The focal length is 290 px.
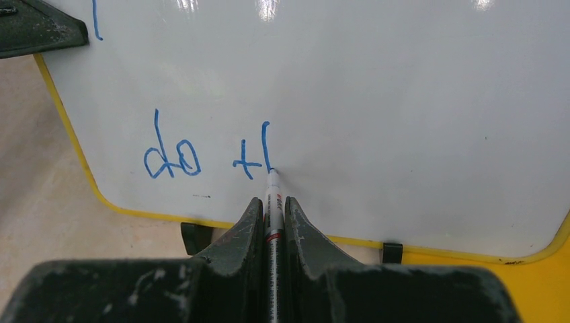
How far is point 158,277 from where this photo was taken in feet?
0.10

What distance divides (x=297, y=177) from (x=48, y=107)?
0.36 meters

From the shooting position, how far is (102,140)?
0.732 ft

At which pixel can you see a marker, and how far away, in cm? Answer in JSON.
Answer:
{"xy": [273, 202], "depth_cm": 12.9}

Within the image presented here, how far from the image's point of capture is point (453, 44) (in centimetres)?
14.2

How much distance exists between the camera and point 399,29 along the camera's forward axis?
0.14 meters

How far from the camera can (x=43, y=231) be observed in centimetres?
29.5

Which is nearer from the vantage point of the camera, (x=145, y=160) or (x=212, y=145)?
(x=212, y=145)

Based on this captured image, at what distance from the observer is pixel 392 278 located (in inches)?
1.28

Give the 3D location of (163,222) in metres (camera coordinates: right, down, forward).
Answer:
(-0.117, 0.057, 0.278)

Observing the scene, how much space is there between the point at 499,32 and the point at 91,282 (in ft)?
0.58

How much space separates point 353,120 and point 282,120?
0.143ft

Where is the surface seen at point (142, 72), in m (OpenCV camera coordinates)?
(-0.093, -0.059, 0.188)

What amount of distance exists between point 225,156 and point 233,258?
0.14 meters

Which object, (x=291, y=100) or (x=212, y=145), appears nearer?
(x=291, y=100)

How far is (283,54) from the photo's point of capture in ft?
0.53

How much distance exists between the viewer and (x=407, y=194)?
187 mm
